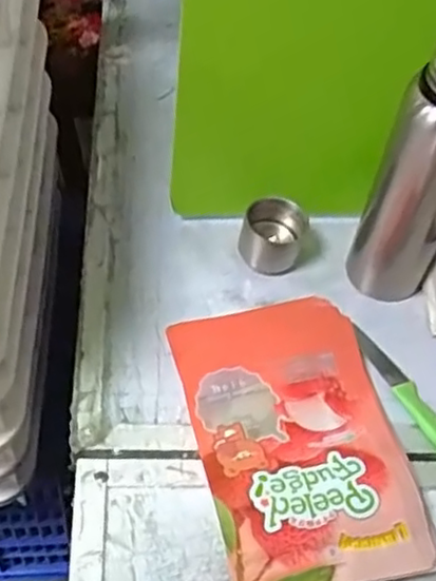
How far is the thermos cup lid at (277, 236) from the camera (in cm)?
70.5
